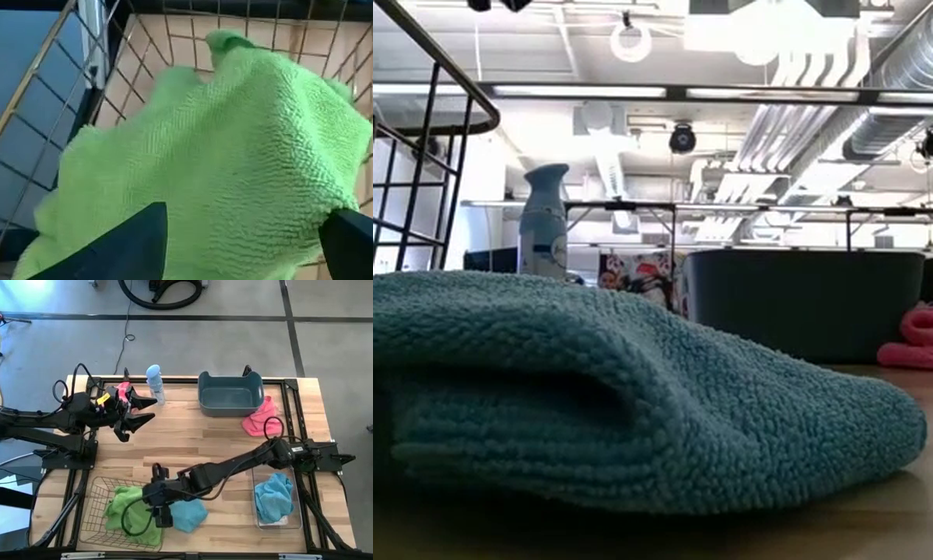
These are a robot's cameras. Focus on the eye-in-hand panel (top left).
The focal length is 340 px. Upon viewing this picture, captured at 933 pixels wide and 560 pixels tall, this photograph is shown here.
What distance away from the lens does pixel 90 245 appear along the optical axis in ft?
0.25

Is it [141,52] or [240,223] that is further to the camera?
[141,52]

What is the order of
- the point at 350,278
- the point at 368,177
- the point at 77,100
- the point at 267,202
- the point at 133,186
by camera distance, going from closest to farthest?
1. the point at 350,278
2. the point at 267,202
3. the point at 133,186
4. the point at 368,177
5. the point at 77,100

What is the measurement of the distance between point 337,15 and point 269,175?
12.37 inches

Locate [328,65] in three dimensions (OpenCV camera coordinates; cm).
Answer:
(14.4, -7.5, 33.8)

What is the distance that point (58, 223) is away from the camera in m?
0.20

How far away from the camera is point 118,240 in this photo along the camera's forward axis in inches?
3.02

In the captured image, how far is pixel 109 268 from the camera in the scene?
6.4cm

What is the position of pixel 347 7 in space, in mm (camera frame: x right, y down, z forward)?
(172, -141, 356)

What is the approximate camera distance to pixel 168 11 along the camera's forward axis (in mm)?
398

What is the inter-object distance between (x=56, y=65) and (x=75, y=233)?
0.24 m

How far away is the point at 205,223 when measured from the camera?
5.22 inches

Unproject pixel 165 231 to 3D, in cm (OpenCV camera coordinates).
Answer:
(-0.6, 2.6, 9.7)

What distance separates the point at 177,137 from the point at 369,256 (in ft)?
0.36

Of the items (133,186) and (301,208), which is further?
(133,186)

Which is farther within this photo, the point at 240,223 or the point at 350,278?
the point at 240,223

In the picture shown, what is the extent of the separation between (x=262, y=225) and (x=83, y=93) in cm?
29.1

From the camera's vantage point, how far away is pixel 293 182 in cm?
10.6

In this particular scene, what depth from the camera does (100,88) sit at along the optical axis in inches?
14.21

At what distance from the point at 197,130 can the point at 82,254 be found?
0.10 metres

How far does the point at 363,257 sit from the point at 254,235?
0.135 feet

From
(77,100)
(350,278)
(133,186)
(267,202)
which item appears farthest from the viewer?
(77,100)

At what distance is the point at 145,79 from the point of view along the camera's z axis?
0.36m
